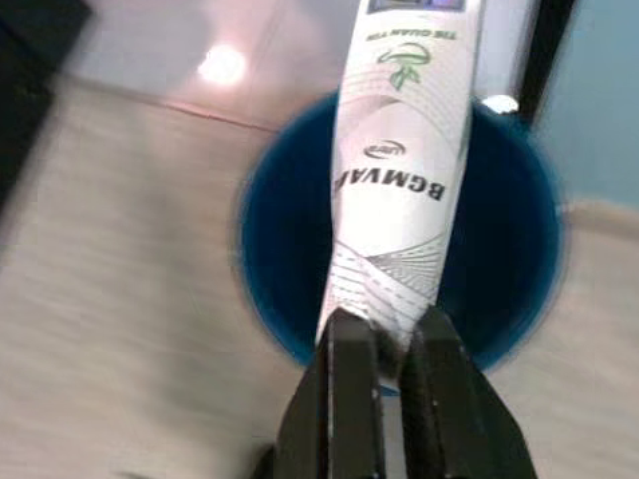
### If you measured from the camera, would the white tube at pixel (409, 158) or the spot at (121, 76) be closer?
The white tube at pixel (409, 158)

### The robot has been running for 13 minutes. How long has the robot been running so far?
It has been running for 13 minutes.

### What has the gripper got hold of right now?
A long white printed packet

### Hey, which is nearer the camera, the spot at (382, 230) or the spot at (115, 126)?
The spot at (382, 230)

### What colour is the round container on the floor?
The round container is dark blue.

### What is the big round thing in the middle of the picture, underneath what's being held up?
It looks like an open round bin or bucket.

